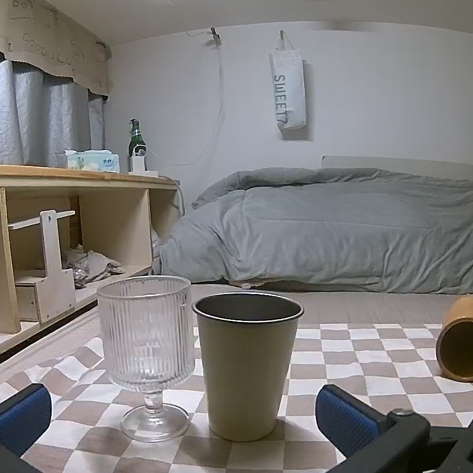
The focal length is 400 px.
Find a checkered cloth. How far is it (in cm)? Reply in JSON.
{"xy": [78, 448], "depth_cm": 29.9}
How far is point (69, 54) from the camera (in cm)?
123.9
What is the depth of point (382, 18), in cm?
114.1
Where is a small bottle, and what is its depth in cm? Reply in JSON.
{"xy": [137, 148], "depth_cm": 150.5}
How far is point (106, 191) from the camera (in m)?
1.282
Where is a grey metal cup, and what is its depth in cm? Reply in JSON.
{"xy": [245, 329], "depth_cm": 27.0}
